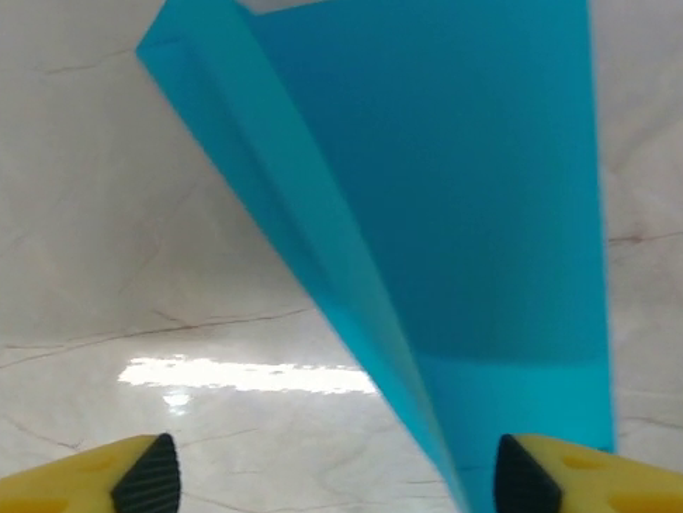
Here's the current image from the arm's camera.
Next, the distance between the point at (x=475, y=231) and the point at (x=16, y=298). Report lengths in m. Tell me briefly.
I get 0.094 m.
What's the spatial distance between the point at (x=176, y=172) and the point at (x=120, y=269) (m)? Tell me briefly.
Around 0.023 m, point to point.
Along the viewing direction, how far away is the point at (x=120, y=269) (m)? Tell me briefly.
Close to 0.110 m.
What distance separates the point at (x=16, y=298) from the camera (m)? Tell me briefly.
Roughly 0.110 m from the viewpoint.
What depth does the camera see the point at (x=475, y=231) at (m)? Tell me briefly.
0.113 m.
